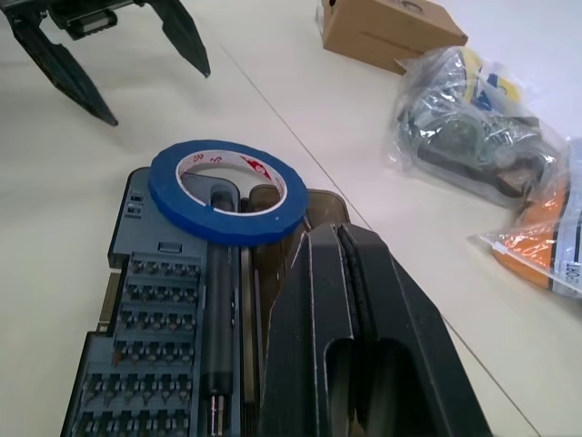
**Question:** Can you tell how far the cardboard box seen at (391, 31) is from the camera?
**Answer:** approx. 21 inches

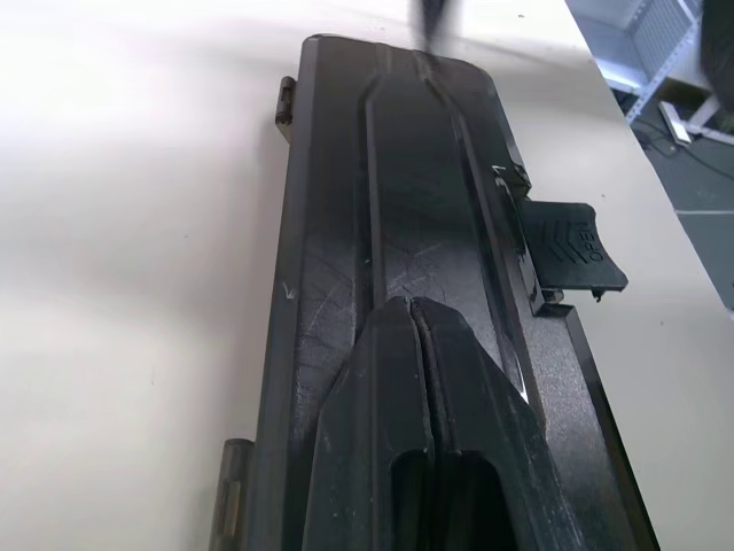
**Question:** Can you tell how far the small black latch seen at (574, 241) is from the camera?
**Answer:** approx. 5 inches

